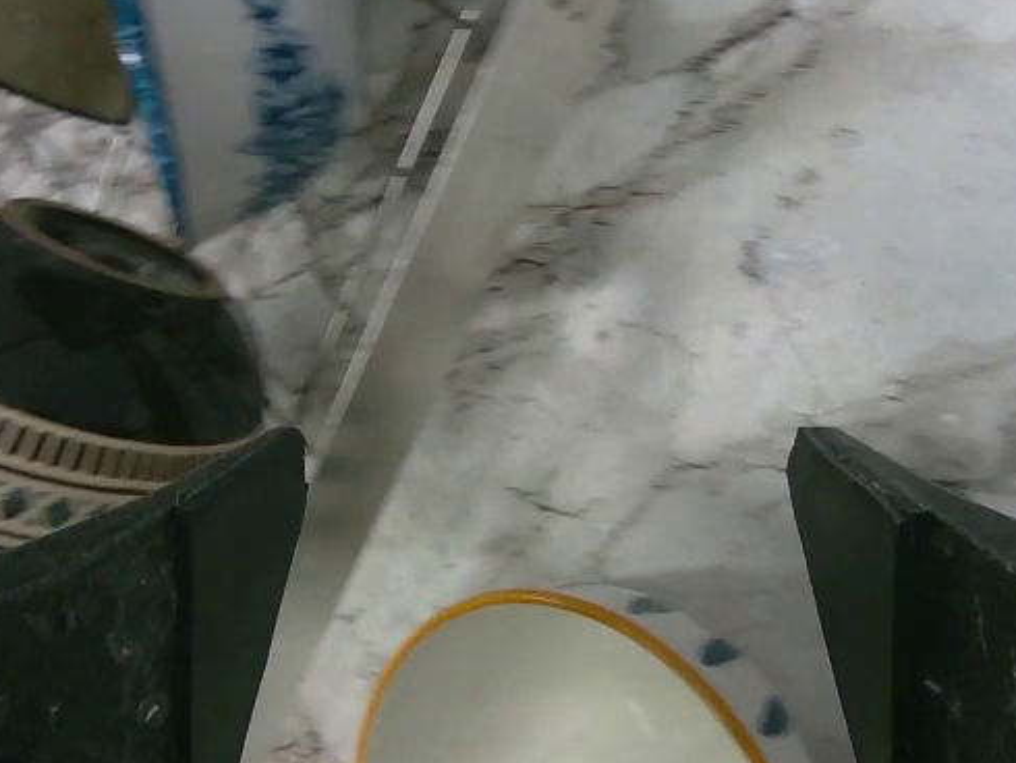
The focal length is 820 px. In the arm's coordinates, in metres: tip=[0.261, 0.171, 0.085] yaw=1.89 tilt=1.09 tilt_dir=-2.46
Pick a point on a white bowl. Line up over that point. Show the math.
White bowl: pixel (538, 712)
Where the gripper would land: (707, 435)
Gap right in the picture: about -0.037 m
Gap up in the picture: about -0.068 m
Picture right, in the arm's axes = (cos(yaw), sin(yaw)) = (cos(1.89), sin(1.89)) = (-0.314, 0.949)
Picture up, in the arm's axes = (-sin(yaw), cos(yaw)) = (-0.949, -0.314)
Move = gap right * picture right + gap up * picture up = -0.037 * (-0.314, 0.949) + (-0.068) * (-0.949, -0.314) = (0.076, -0.014) m
Goal = tip + move = (0.261, 0.171) + (0.076, -0.014) = (0.337, 0.157) m
Distance to move = sqrt(0.076^2 + (-0.014)^2) = 0.077 m
Lined up before moving (within 0.02 m)? 0.077 >= 0.02, so no
